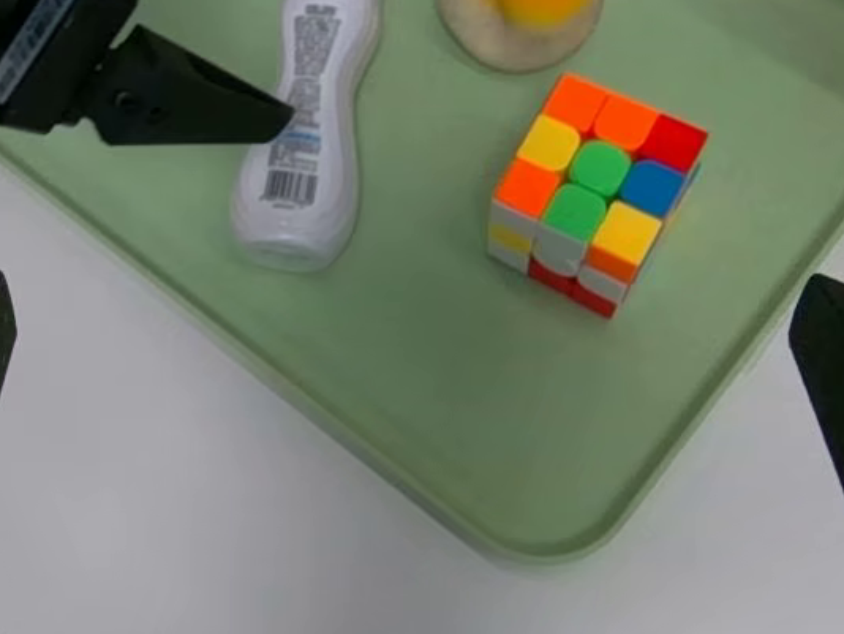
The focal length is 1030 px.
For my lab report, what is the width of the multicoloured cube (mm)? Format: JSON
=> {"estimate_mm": 56}
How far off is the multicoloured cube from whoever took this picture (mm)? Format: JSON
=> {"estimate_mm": 350}
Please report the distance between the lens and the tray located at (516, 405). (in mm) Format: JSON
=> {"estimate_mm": 388}
